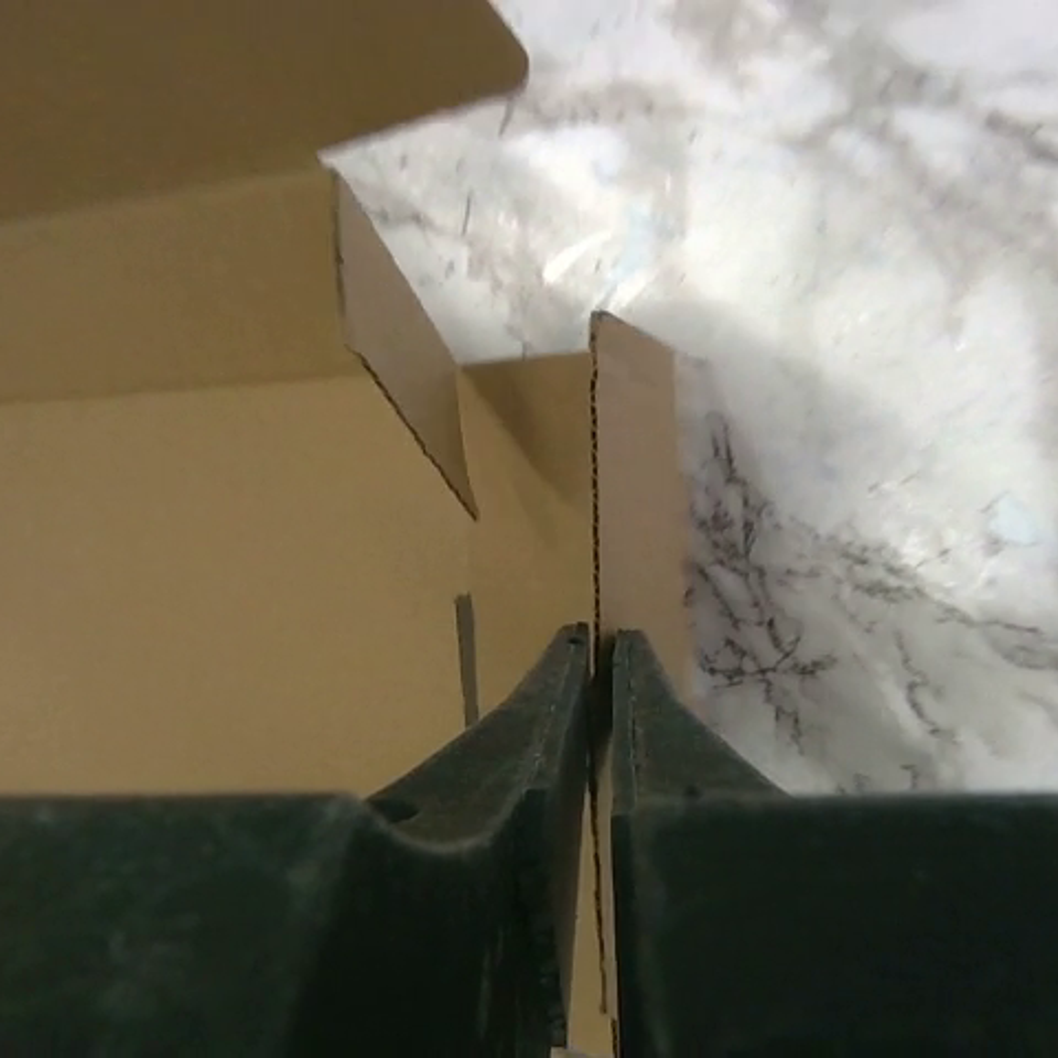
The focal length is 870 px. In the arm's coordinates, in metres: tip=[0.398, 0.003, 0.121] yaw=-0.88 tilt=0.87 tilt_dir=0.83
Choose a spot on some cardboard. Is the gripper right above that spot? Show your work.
Cardboard: at (206, 560)
Where the gripper would land: (684, 597)
Offset right in the picture ~ -0.147 m
Offset up in the picture ~ 0.012 m
Picture right, in the arm's axes = (cos(yaw), sin(yaw)) = (cos(-0.88), sin(-0.88)) = (0.637, -0.771)
Picture up, in the arm's axes = (-sin(yaw), cos(yaw)) = (0.771, 0.637)
Move = offset right * picture right + offset up * picture up = -0.147 * (0.637, -0.771) + 0.012 * (0.771, 0.637) = (-0.084, 0.121) m
Goal = tip + move = (0.398, 0.003) + (-0.084, 0.121) = (0.314, 0.124) m
Distance to move = sqrt((-0.084)**2 + 0.121**2) = 0.147 m
Lined up (within 0.02 m)? 0.147 >= 0.02, so no
